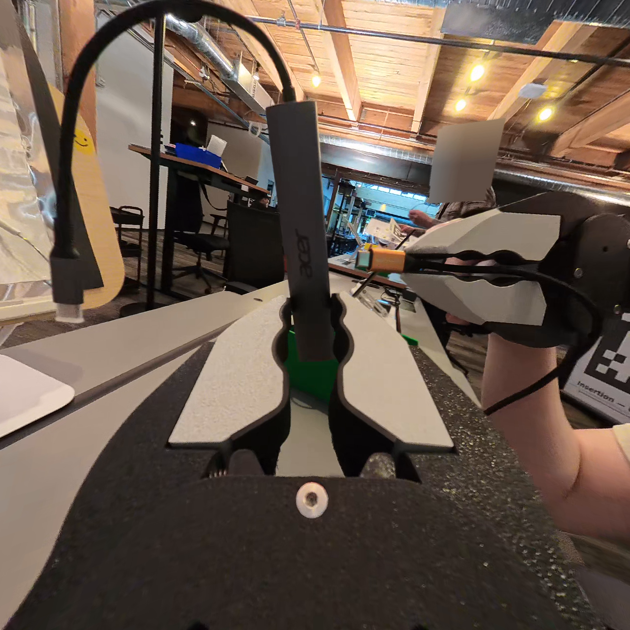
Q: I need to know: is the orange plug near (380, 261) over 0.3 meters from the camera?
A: no
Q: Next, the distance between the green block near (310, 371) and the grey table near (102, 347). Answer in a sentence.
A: The real-world distance between the green block near (310, 371) and the grey table near (102, 347) is approximately 0.342 meters.
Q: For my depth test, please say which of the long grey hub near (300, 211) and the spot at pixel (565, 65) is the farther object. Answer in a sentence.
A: As for the long grey hub near (300, 211) and the spot at pixel (565, 65), the farther away is the spot at pixel (565, 65).
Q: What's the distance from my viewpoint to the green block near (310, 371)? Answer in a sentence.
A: From the lens, the green block near (310, 371) is about 0.439 meters away.
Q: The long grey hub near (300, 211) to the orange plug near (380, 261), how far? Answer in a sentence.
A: The orange plug near (380, 261) lies at a distance from the long grey hub near (300, 211) of about 0.048 meters.
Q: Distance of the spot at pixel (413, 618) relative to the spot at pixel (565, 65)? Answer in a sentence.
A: The spot at pixel (565, 65) and the spot at pixel (413, 618) sit about 5.252 meters from each other.
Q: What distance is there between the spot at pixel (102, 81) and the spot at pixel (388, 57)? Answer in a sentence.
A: Measured in 3D, the distance from the spot at pixel (102, 81) to the spot at pixel (388, 57) is 4.153 meters.
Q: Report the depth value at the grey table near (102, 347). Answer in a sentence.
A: The z-distance from the camera to the grey table near (102, 347) is 0.433 meters.
